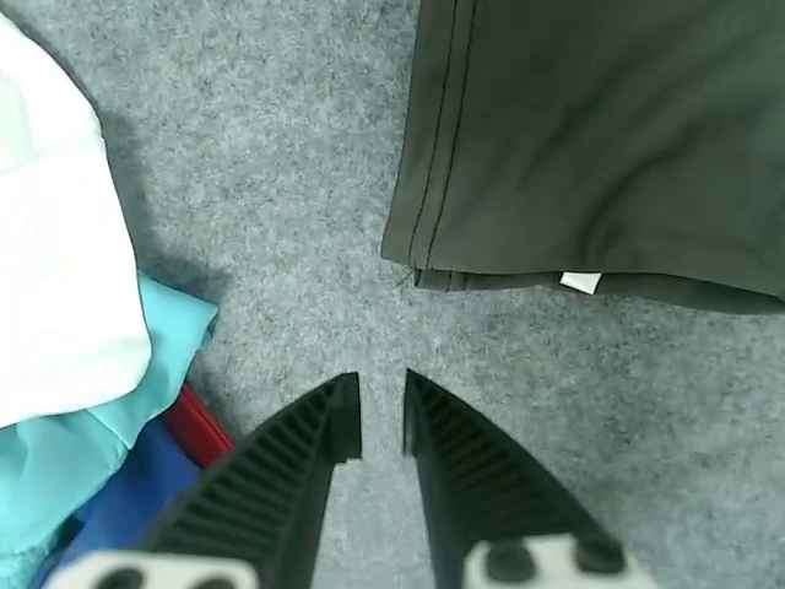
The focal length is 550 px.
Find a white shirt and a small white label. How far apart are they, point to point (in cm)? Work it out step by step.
White shirt: at (49, 246), depth: about 19.6 cm
Small white label: at (579, 282), depth: about 21.4 cm
Gap in the image plane: about 19.3 cm
Depth gap = 21.4 - 19.6 = 1.8 cm
Distance = sqrt(gap in the image plane^2 + depth gap^2) = sqrt(19.3^2 + 1.8^2) = 19.4 cm
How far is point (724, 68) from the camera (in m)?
0.199
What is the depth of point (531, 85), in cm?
19.8
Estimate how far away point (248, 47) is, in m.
0.201
